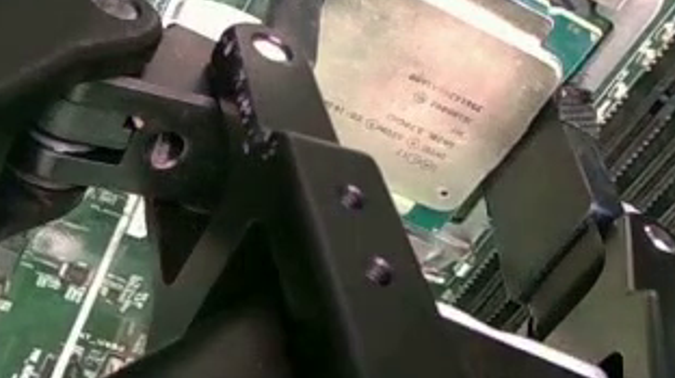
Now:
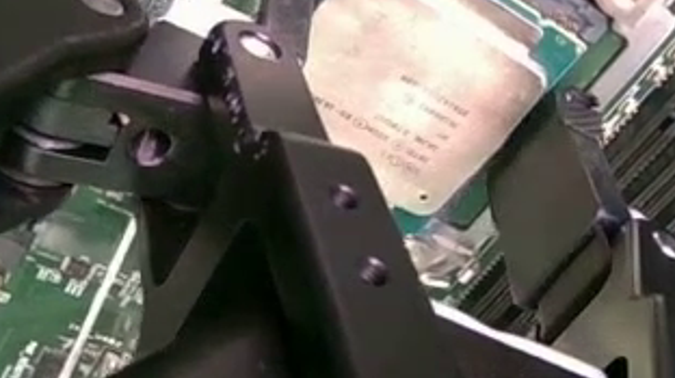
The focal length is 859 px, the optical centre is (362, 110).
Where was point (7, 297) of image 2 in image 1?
[8, 305]
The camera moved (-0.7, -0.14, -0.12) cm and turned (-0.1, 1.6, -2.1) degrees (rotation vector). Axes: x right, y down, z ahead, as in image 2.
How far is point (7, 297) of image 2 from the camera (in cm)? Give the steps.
In image 1: (8, 305)
Lens distortion: small
With the camera's turn undone = (8, 305) rotated by (0.1, -1.6, 2.1) degrees = (-27, 292)
Disparity in x = -27 - 7 = -34 px
Pixels from centre = -27 - 362 = -389 px
Depth = (focal length × move right - pixels from centre × move ahead) / disparity = (859 × (-0.7) - (-389) × (-0.12)) / (-34) = (-601.3 - 46.68) / (-34) = -647.98 / (-34) = 19.1 cm
